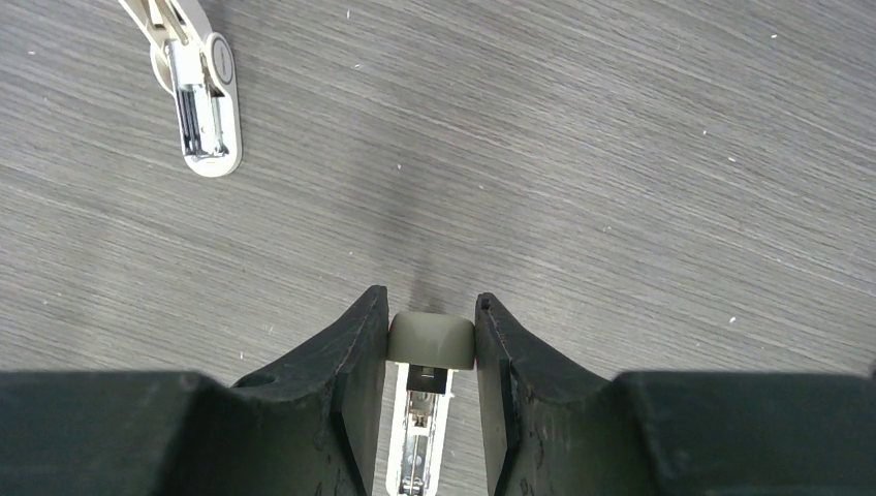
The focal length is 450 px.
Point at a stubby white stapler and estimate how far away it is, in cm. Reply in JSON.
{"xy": [190, 51], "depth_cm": 20.1}
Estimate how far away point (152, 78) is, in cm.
22.3
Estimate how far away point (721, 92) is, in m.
0.23
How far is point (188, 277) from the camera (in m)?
0.24
